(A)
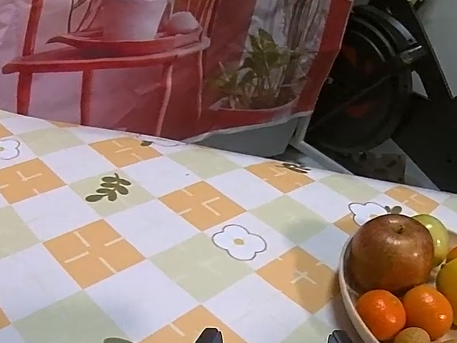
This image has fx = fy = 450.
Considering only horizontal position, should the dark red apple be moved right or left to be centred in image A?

left

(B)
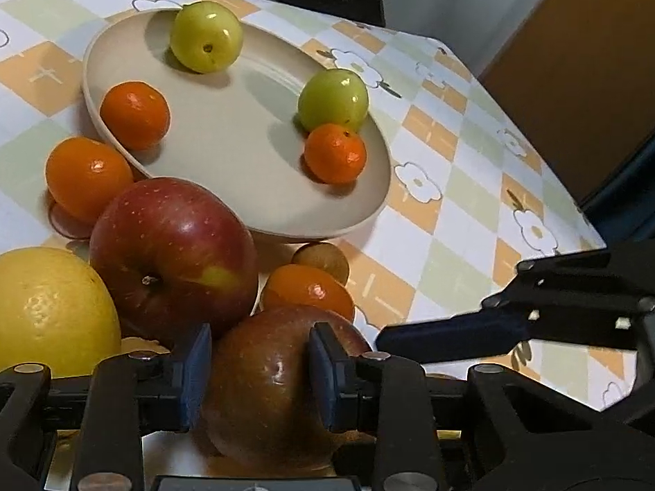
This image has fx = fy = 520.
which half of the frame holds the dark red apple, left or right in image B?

left

